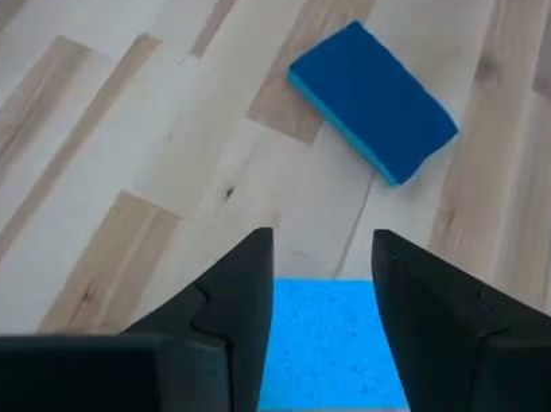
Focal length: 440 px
What is the real-world size of the blue sponge at pixel column 349, row 76 at its longest?
A) 0.098m
B) 0.140m
A) 0.098m
For this image, determine the depth of the blue sponge at pixel column 349, row 76.
A) 0.601m
B) 0.282m
C) 0.132m
D) 1.280m
B) 0.282m
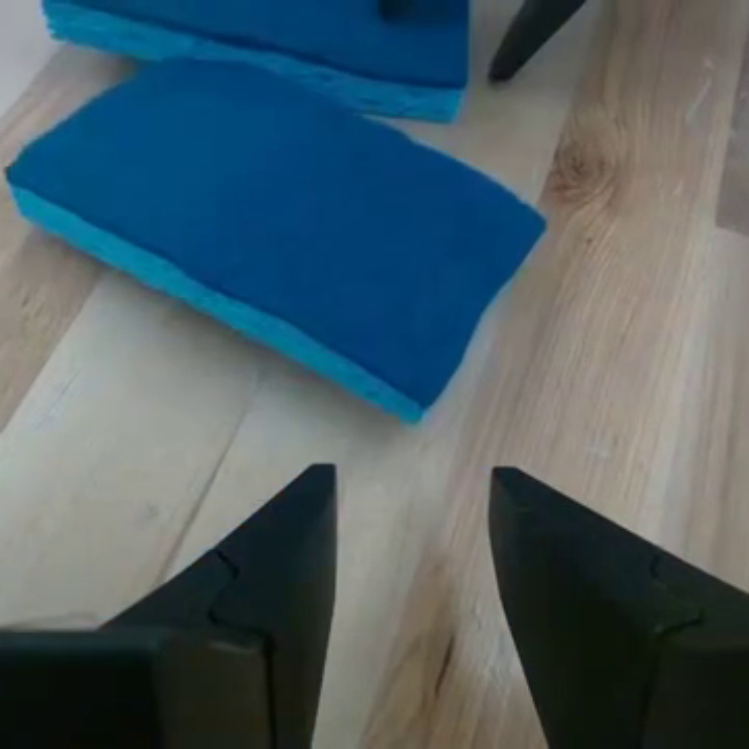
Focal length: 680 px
For this image, determine the depth of the blue sponge at pixel column 333, row 238.
A) 0.513m
B) 0.141m
C) 0.269m
B) 0.141m
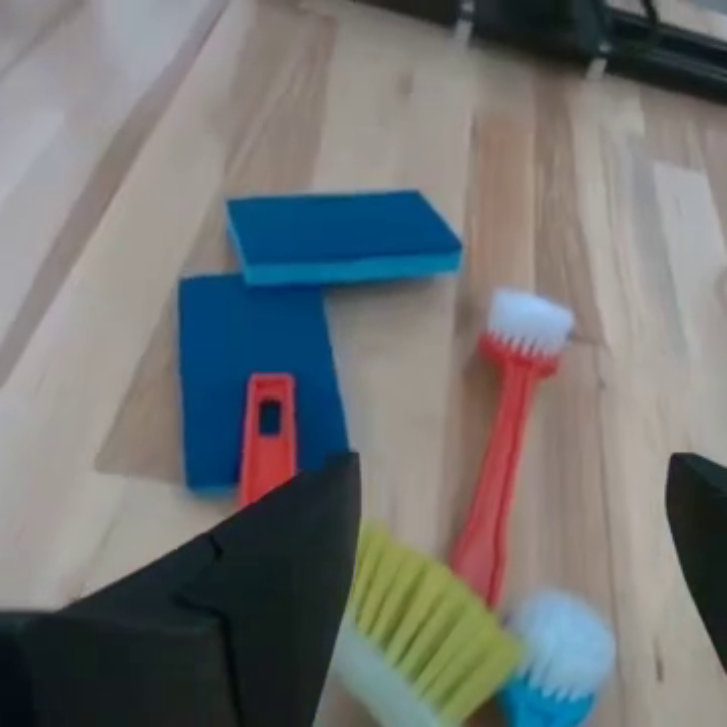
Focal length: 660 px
For this image, determine the depth of the teal brush at pixel column 558, row 625.
A) 0.437m
B) 0.223m
B) 0.223m
